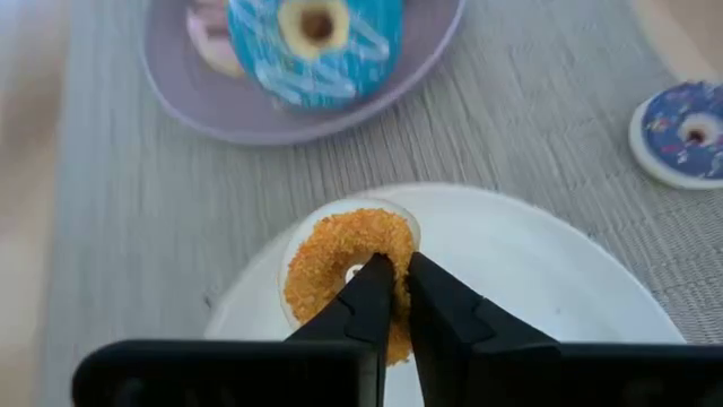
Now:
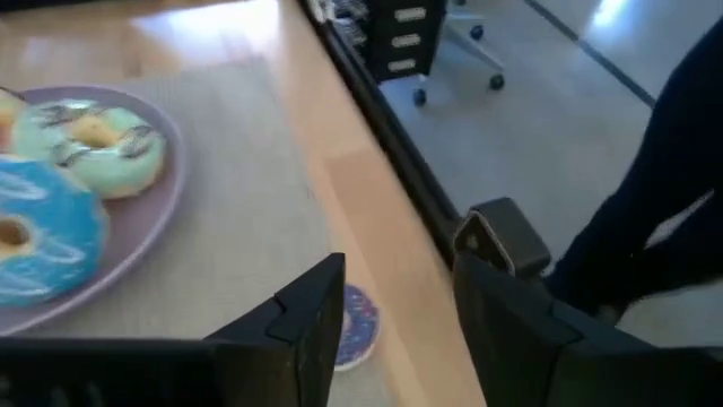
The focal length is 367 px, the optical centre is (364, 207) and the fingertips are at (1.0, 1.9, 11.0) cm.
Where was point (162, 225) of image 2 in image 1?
[456, 23]
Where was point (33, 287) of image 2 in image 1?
[342, 83]
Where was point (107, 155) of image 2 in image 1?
out of view
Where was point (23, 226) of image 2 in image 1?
[334, 11]
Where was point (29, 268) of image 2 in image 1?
[340, 61]
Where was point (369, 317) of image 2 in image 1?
out of view
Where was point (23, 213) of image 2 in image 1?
out of view
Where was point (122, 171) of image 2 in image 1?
out of view
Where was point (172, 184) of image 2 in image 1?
out of view
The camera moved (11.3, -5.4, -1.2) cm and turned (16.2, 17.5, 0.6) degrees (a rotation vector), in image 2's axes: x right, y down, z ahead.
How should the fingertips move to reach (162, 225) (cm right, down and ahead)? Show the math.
In image 1: (456, 23)
Lens distortion: small
With the camera's turn undone = (456, 23) rotated by (-16.2, -17.5, -0.6) degrees = (337, 143)
Shift in x = 337 - 162 = 175 px
Pixels from centre = 337 - 364 = -27 px
Depth = (focal length × move right - pixels from centre × move ahead) / shift = (367 × 11.3 - (-27) × (-1.2)) / 175 = (4147.1 - 32.4) / 175 = 4114.7 / 175 = 23.5 cm
Right of the camera ≈ -13.1 cm
Down from the camera ≈ 1.2 cm
From the fingertips = (right, down, depth) - fingertips = (-13.1, 1.2, 23.5) - (1.0, 1.9, 11.0) = (-14.1, -0.7, 12.5) cm
Between the fingers? no
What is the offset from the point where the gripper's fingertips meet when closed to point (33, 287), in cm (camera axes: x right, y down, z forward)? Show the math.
In image 1: (342, 83)
Lens distortion: small
With the camera's turn undone = (342, 83) rotated by (-16.2, -17.5, -0.6) degrees = (227, 188)
Shift in x = 227 - 33 = 194 px
Pixels from centre = 227 - 364 = -137 px
Depth = (focal length × move right - pixels from centre × move ahead) / shift = (367 × 11.3 - (-137) × (-1.2)) / 194 = (4147.1 - 164.4) / 194 = 3982.7 / 194 = 20.5 cm
Right of the camera ≈ -18.8 cm
Down from the camera ≈ 4.6 cm
From the fingertips = (right, down, depth) - fingertips = (-18.8, 4.6, 20.5) - (1.0, 1.9, 11.0) = (-19.8, 2.7, 9.5) cm
Between the fingers? no
